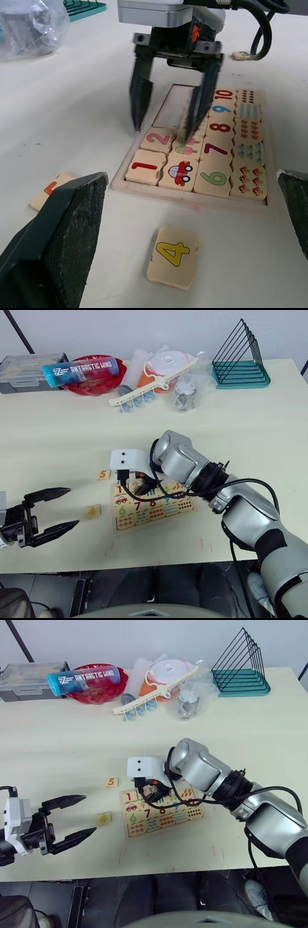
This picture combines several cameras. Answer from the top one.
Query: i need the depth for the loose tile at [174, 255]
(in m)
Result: 0.154
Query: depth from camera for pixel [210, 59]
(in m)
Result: 0.208
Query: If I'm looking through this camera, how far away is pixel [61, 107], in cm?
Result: 30.0
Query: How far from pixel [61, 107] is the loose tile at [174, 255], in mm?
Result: 222
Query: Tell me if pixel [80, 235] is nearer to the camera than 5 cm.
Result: No.
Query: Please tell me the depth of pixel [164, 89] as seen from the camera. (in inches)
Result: 13.0
